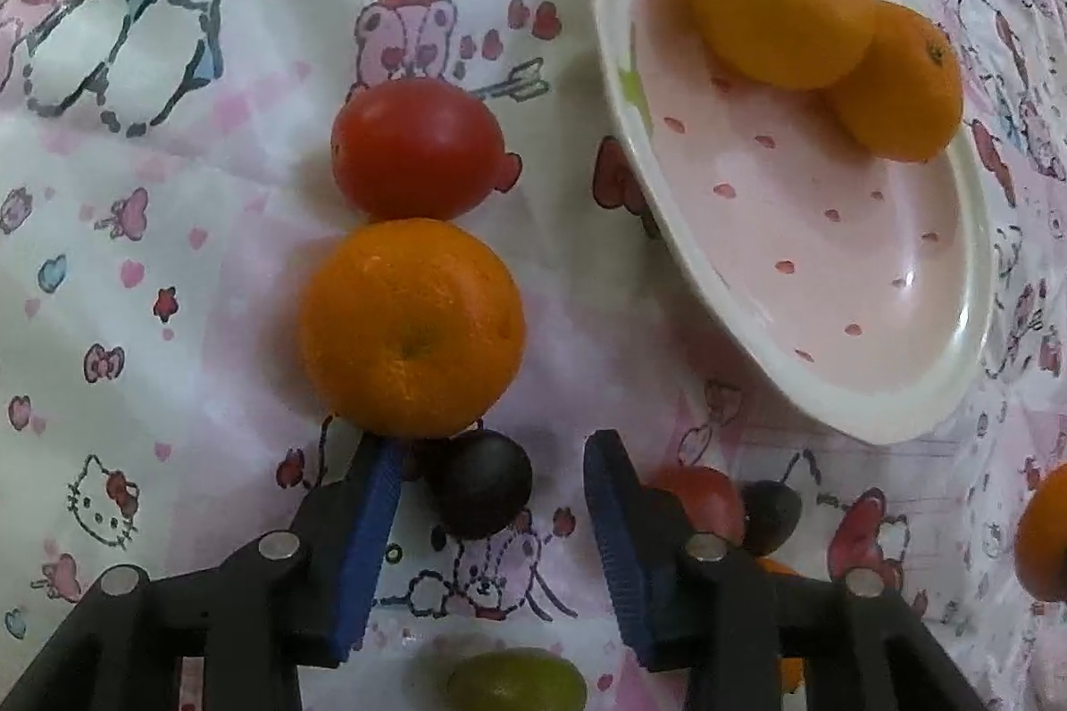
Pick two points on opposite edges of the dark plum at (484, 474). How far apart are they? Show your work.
Real size ≈ 2.3 cm
Edge pixels: (430, 502), (526, 454)
Size in pixels = √((526 − 430)² + (502 − 454)²) = 107 px
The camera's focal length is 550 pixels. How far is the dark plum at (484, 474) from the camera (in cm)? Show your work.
Depth = focal length × real size ÷ size in pixels = 550 × 2.3 ÷ 107 = 11.8 cm
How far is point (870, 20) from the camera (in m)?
0.125
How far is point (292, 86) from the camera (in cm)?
11.2
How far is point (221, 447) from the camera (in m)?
0.101
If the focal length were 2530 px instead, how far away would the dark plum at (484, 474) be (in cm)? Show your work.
Depth = focal length × real size ÷ size in pixels = 2530 × 2.3 ÷ 107 = 54.4 cm
